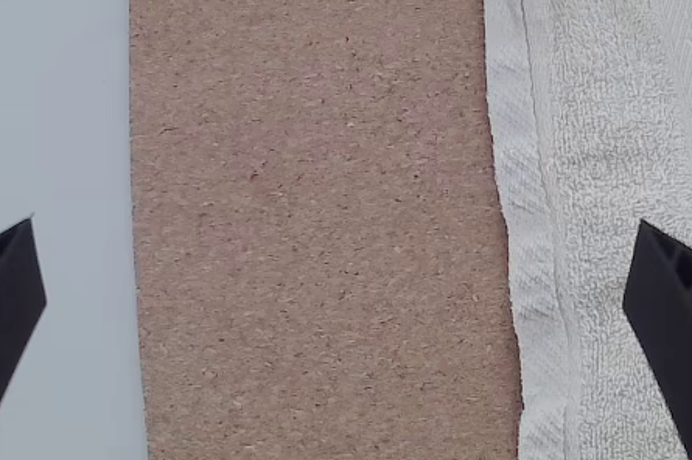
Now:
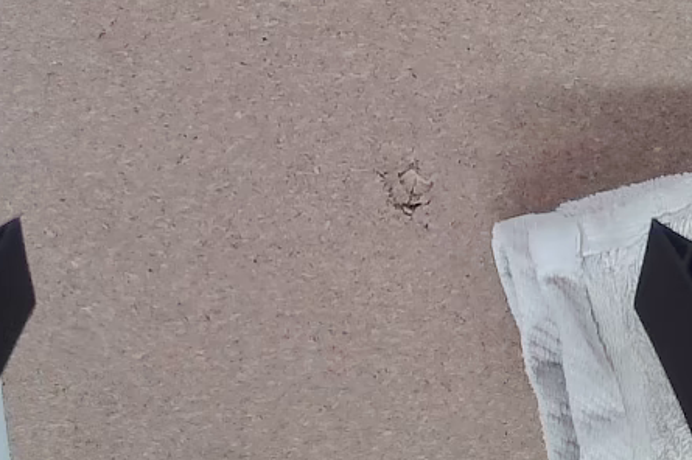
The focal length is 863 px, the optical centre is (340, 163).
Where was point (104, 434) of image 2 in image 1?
out of view
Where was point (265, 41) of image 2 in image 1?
[416, 178]
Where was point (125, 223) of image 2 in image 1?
[289, 359]
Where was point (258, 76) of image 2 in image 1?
[414, 212]
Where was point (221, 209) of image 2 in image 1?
[386, 340]
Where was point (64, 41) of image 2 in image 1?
[214, 182]
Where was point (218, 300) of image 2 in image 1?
[387, 428]
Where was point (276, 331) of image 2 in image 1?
[444, 453]
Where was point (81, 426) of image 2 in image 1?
out of view
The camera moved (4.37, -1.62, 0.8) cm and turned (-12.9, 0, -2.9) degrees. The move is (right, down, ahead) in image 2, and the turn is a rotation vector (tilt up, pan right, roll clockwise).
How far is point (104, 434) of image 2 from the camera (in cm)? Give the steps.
Match in image 1: out of view, so can't triangulate
Depth by eye ≈ 22.7 cm
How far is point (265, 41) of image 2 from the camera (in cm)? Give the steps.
Match in image 1: (416, 178)
Lens distortion: small
Corrected for the turn = (416, 178) rotated by (12.9, 0, 2.9) degrees = (422, -15)
Shift in x = 422 - 265 = 157 px
Pixels from centre = 422 - 340 = 82 px
Depth = (focal length × move right - pixels from centre × move ahead) / shift = (863 × 4.37 - 82 × 0.8) / 157 = (3771.31 - 65.6) / 157 = 3705.71 / 157 = 23.6 cm
